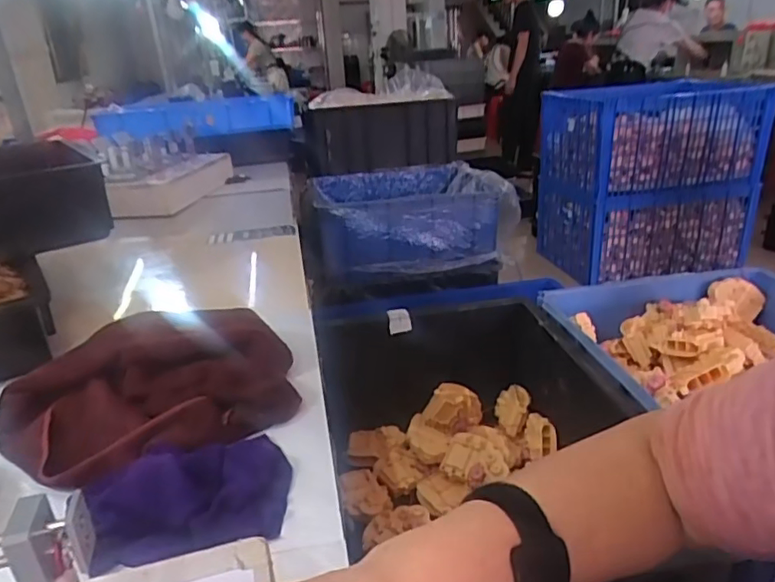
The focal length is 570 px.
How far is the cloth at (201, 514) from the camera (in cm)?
44.0
